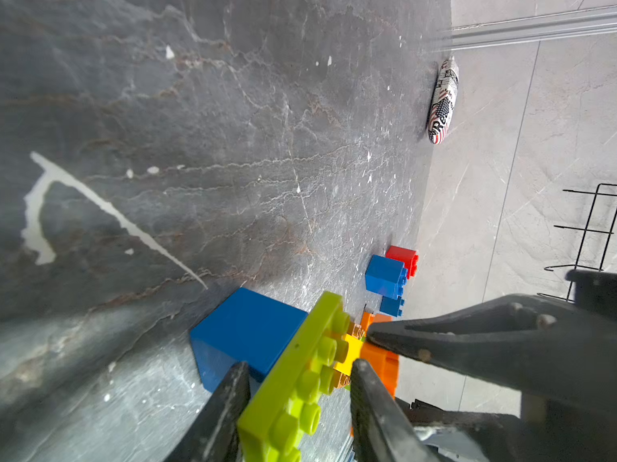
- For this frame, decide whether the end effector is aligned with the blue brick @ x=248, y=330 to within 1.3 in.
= yep
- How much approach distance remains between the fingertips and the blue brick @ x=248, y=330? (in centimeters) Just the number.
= 1.7
